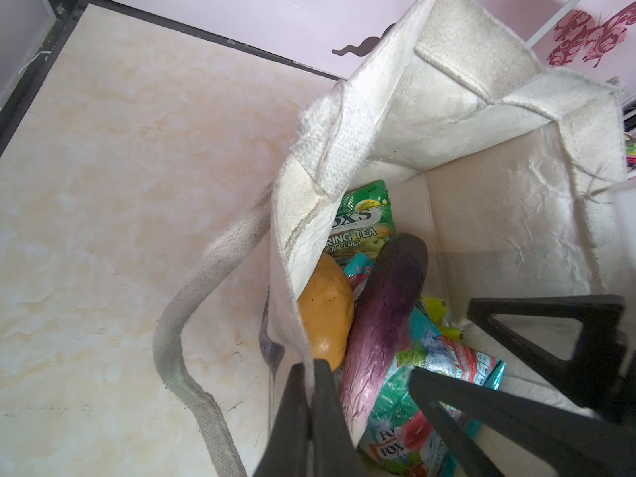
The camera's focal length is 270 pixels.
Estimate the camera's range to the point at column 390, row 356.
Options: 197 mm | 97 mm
197 mm
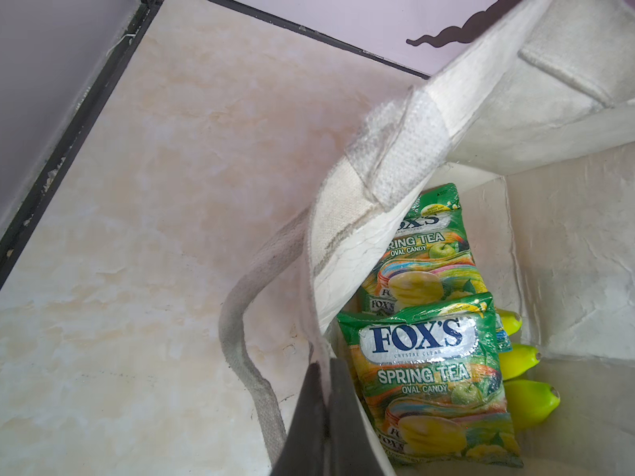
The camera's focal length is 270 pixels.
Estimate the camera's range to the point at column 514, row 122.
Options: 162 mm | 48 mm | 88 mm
162 mm
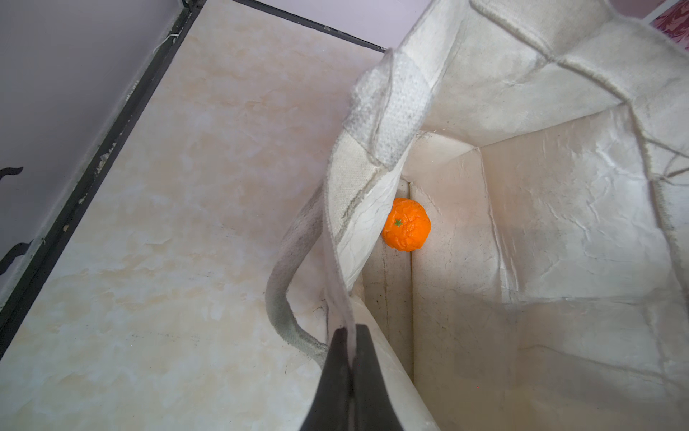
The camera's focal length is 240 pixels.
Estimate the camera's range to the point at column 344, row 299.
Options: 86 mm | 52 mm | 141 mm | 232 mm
86 mm
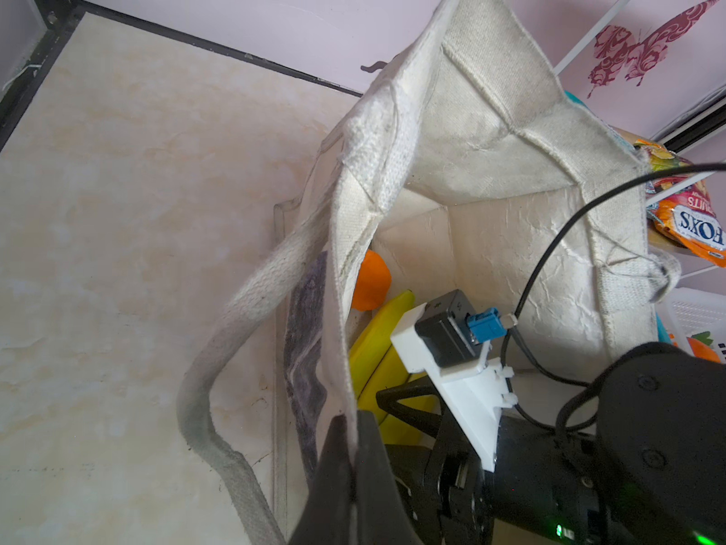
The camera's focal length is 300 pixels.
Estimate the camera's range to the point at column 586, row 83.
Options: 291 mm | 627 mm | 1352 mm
627 mm
